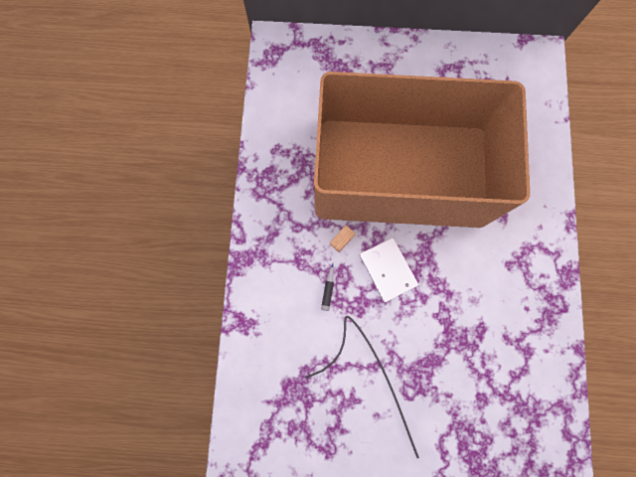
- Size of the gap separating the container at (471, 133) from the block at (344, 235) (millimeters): 15 mm
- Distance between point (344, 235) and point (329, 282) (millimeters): 98 mm
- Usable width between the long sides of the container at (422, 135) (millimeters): 211 mm
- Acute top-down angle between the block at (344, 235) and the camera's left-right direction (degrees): 47 deg
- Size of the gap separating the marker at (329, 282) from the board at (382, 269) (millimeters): 55 mm
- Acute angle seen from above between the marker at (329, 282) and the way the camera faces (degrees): 10 deg
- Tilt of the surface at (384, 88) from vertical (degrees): 0 deg
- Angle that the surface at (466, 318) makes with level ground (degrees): 0 deg
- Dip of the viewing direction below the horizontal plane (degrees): 78 deg
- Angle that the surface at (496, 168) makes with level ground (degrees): 90 deg
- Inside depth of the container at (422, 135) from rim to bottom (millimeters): 170 mm
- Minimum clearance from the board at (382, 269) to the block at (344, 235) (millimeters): 33 mm
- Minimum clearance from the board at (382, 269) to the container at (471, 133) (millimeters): 33 mm
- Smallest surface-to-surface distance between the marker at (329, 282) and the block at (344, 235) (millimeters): 24 mm
